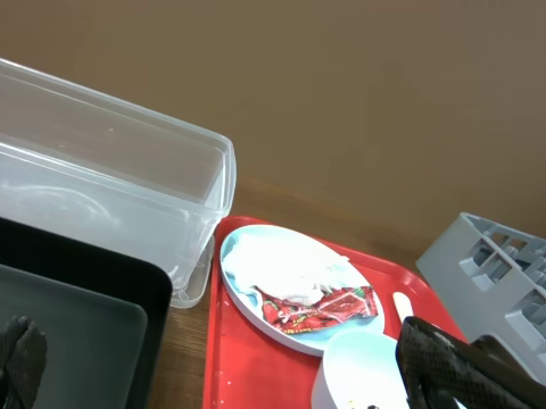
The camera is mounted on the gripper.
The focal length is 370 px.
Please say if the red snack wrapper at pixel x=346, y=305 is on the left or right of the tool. right
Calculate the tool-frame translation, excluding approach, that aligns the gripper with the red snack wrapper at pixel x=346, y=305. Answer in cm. right by 12.6; down by 18.1
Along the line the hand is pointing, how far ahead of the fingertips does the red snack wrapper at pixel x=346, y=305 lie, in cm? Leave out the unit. 21.9
